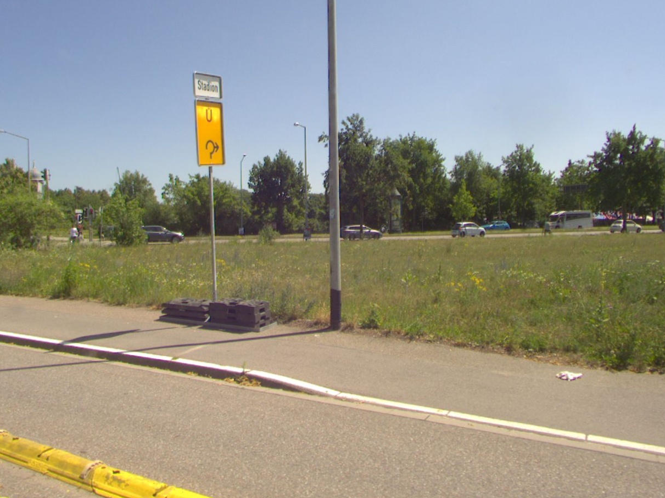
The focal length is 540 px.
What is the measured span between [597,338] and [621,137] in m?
59.5

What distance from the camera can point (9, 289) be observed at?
11.2 m

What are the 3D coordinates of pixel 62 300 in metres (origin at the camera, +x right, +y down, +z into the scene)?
(-5.23, 0.96, 10.08)

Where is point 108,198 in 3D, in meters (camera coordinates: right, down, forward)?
(-13.93, -3.03, 32.33)

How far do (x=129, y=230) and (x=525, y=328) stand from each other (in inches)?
1169

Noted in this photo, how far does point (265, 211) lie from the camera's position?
2811 inches

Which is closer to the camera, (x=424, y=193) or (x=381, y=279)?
(x=381, y=279)

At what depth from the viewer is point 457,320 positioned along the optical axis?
24.7 feet

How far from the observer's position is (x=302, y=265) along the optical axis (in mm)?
20187

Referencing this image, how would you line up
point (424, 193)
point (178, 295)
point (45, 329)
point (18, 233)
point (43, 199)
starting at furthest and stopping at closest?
point (424, 193)
point (43, 199)
point (18, 233)
point (178, 295)
point (45, 329)

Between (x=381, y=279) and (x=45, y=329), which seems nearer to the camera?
(x=45, y=329)

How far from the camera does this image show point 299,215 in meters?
79.5

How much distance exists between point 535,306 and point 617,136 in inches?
2275

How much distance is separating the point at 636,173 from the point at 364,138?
2801 centimetres

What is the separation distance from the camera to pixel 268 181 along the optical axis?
69376mm

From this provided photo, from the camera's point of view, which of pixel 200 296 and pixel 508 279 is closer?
pixel 200 296

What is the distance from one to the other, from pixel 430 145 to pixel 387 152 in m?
33.5

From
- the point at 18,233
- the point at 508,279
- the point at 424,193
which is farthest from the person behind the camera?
the point at 424,193

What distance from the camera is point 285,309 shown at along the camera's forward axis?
8.02 m

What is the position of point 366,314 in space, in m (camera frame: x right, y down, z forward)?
(0.49, 0.94, 8.15)

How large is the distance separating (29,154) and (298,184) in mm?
33942

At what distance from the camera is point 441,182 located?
7568 cm

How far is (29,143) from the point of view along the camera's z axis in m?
49.1
